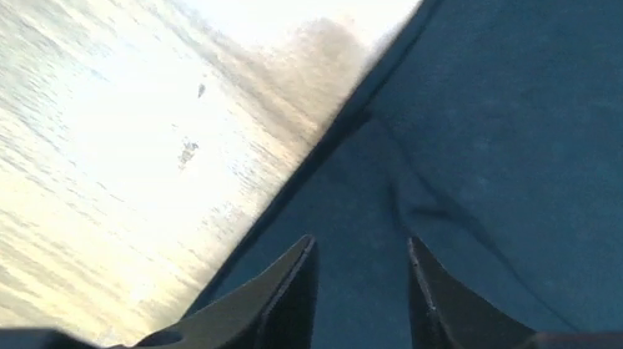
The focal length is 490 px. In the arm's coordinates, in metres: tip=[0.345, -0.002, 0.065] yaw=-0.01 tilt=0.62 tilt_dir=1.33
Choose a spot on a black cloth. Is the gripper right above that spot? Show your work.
Black cloth: at (564, 122)
Going straight down, the gripper lands at: (344, 202)
Gap right in the image ≈ 0.090 m
Gap up in the image ≈ 0.030 m
Image right, in the arm's axes = (cos(yaw), sin(yaw)) = (cos(-0.01), sin(-0.01)) = (1.000, -0.010)
Image up, in the arm's axes = (-sin(yaw), cos(yaw)) = (0.010, 1.000)
Move = gap right × image right + gap up × image up = 0.090 × (1.000, -0.010) + 0.030 × (0.010, 1.000) = (0.090, 0.029) m
Goal = tip + move = (0.345, -0.002) + (0.090, 0.029) = (0.435, 0.027) m
Distance to move = √(0.090² + 0.029²) = 0.095 m
Lined up (within 0.02 m)? 0.095 ≥ 0.02, so no
